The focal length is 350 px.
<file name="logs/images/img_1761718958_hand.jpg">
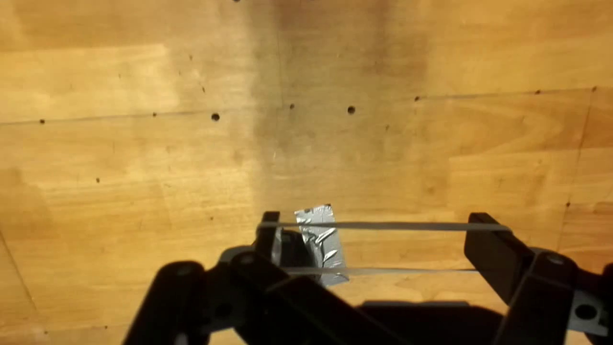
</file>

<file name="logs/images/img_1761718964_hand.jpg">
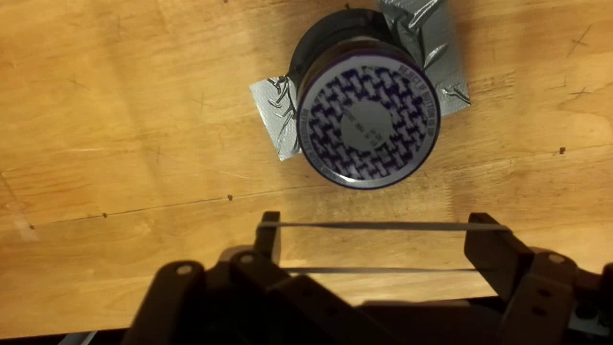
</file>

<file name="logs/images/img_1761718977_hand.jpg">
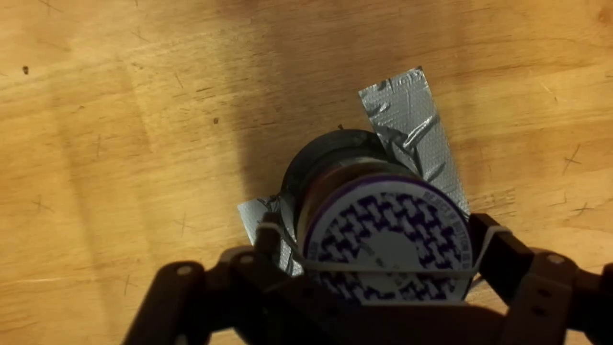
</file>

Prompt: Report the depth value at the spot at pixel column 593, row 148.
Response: 25.7 centimeters

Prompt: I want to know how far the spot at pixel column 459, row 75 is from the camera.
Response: 25.1 centimeters

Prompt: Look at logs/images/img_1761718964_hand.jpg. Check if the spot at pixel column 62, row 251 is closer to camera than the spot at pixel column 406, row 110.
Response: No

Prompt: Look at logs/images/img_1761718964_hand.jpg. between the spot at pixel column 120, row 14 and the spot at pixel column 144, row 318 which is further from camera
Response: The spot at pixel column 120, row 14

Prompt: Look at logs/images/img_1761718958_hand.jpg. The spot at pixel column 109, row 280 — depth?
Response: 48.8 centimeters

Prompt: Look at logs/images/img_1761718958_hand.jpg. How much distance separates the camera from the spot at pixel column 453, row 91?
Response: 41.1 centimeters

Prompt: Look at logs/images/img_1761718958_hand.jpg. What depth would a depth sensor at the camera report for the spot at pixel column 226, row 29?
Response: 37.8 centimeters

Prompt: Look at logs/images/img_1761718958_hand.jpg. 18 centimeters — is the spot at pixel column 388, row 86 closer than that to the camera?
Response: No

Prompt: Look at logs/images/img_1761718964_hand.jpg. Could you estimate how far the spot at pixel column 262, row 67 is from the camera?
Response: 28.4 centimeters

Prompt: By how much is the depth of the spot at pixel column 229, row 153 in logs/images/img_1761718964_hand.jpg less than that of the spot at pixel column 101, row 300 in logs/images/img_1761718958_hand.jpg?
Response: 18.1 centimeters

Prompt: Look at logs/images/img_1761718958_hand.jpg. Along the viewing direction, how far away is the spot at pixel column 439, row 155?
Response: 44.0 centimeters

